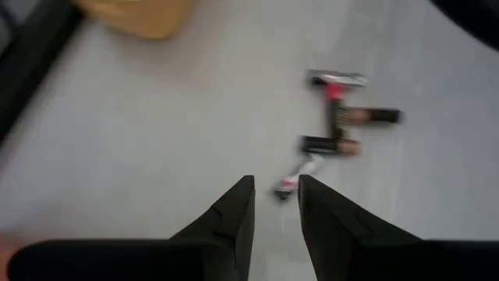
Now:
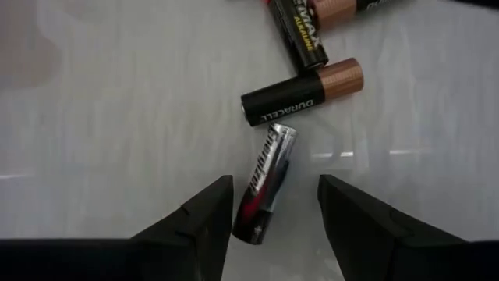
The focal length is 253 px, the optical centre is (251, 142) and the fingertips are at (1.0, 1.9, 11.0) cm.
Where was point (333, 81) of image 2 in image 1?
[343, 146]
